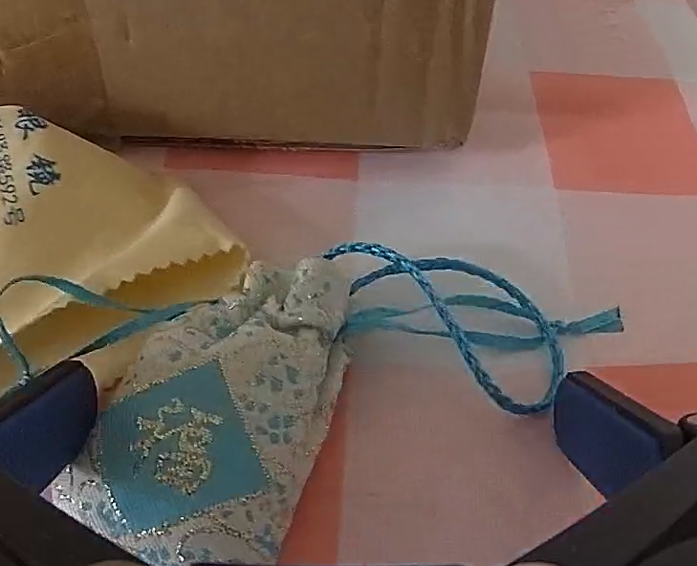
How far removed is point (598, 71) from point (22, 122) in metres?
0.182

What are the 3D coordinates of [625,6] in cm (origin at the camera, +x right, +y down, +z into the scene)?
(11.2, -10.8, 25.4)

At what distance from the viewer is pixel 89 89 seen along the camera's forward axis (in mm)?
173

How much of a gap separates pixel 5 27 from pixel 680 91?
21.4cm

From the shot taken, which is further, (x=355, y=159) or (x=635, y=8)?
(x=635, y=8)

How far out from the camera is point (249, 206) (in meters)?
0.185

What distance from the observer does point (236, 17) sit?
0.155 m

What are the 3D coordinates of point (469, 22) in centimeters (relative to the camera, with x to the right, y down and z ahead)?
(2.8, -5.9, 15.5)

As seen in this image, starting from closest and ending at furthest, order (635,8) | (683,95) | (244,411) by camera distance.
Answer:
1. (244,411)
2. (683,95)
3. (635,8)

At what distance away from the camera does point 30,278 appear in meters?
0.148

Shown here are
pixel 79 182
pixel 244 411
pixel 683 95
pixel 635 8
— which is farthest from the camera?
pixel 635 8

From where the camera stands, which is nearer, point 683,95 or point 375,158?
point 375,158

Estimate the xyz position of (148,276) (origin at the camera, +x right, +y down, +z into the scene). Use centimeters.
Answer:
(-4.5, -0.1, 15.7)

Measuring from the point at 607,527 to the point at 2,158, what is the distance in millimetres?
149

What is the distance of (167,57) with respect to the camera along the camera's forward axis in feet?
0.541

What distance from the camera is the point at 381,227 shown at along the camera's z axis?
7.23 inches

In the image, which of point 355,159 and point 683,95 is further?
point 683,95

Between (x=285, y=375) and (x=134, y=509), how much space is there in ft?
0.133

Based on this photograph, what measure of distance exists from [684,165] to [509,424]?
0.107 m

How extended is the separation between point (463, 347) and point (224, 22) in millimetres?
94

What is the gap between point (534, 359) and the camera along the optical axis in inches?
6.39

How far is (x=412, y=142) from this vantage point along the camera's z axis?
18.8cm

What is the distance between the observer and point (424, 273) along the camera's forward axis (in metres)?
0.175
